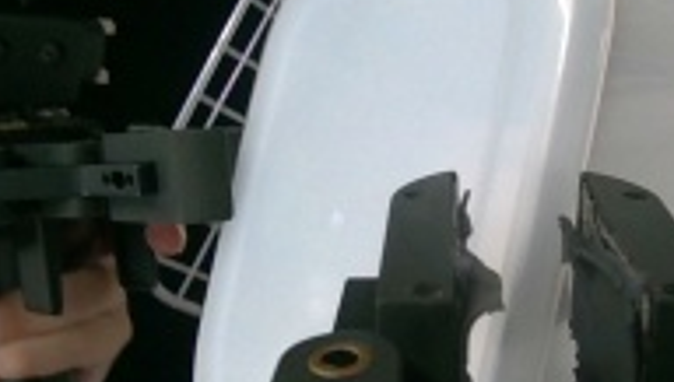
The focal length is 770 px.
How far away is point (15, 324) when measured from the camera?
0.252 metres

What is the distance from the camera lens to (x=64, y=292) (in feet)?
0.825

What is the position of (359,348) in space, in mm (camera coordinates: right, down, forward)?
(2, 14, 68)

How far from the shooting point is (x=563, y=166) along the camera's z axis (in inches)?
4.16

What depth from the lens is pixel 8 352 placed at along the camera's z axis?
0.251 metres

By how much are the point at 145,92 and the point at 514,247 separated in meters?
1.082

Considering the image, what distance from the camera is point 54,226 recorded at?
0.225 meters

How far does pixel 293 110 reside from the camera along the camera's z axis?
0.201 meters

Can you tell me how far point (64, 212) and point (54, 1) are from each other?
0.299 feet

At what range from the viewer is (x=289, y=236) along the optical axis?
189mm

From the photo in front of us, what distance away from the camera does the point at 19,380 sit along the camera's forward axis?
259 mm

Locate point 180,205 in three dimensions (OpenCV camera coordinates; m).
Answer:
(-0.036, 0.003, 0.190)

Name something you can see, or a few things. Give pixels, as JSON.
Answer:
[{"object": "tub", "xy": [451, 75]}]

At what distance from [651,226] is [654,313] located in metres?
0.018
